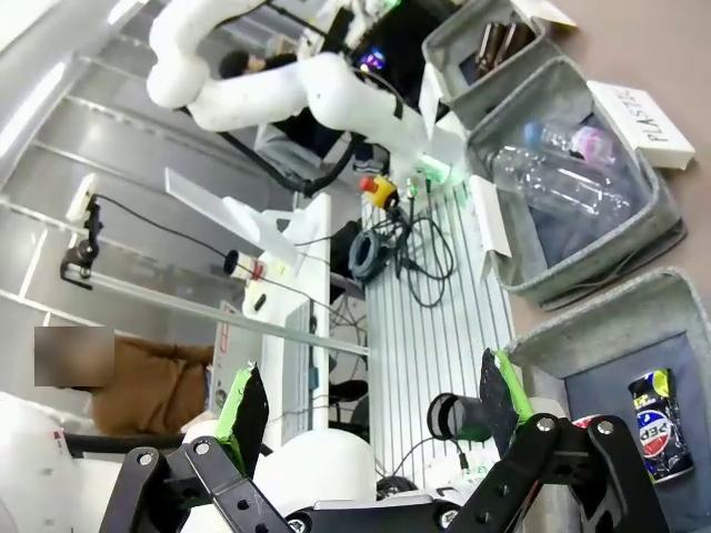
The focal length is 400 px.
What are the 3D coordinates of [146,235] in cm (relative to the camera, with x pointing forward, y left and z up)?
(328.6, 186.7, 34.1)

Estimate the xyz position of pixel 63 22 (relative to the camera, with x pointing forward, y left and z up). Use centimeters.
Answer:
(250.7, 271.1, 233.9)

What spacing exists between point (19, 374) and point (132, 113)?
2.725 meters

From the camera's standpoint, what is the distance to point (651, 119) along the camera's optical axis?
35.8 cm

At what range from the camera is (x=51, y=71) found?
2.763 meters

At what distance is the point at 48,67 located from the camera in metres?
2.677

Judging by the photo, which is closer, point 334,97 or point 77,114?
point 334,97

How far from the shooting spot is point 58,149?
298.3 cm

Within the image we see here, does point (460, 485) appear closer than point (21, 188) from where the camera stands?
Yes

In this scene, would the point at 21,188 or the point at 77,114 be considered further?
the point at 77,114

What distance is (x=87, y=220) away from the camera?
0.518m

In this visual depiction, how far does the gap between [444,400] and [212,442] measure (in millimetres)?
613

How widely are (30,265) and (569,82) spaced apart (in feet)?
12.103

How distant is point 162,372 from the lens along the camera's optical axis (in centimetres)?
170.2

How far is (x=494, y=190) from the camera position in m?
0.560

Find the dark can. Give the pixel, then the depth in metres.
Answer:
[659, 422], 0.315 metres

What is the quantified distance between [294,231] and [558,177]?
0.937 meters

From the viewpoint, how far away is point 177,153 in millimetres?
3731
